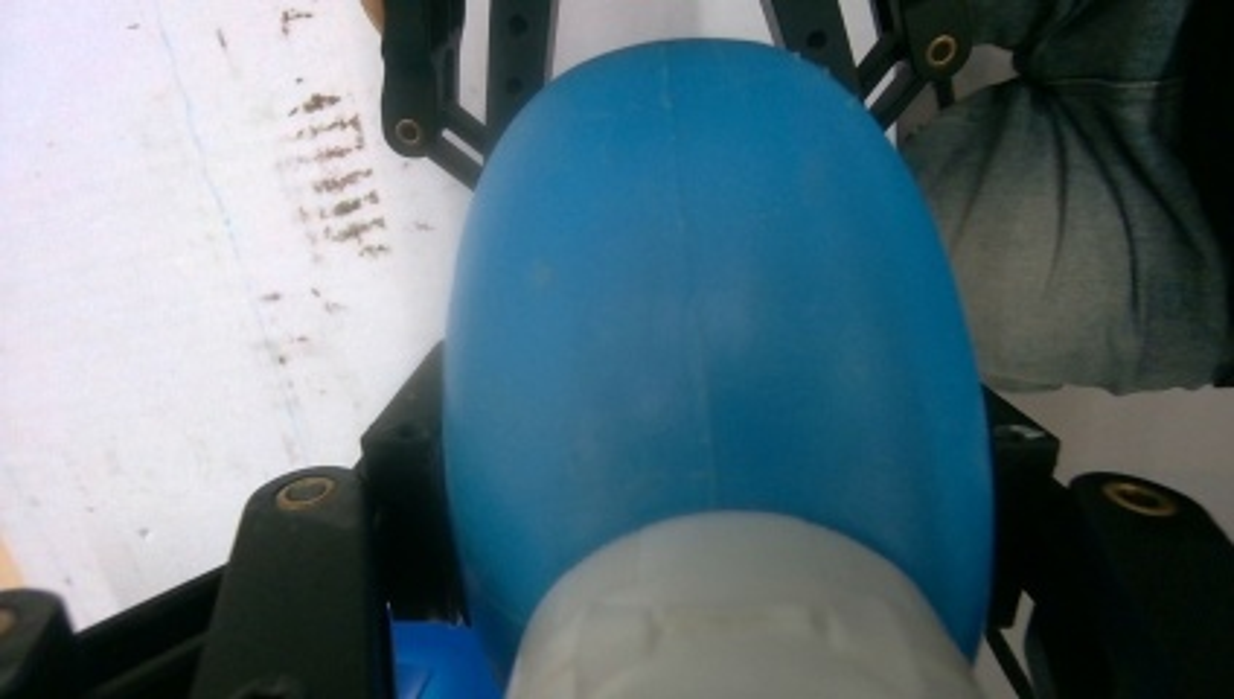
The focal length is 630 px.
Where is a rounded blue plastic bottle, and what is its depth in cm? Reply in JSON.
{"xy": [708, 356], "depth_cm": 6.6}
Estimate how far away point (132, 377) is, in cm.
32.3
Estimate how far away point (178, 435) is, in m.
0.33
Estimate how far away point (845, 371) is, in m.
0.07
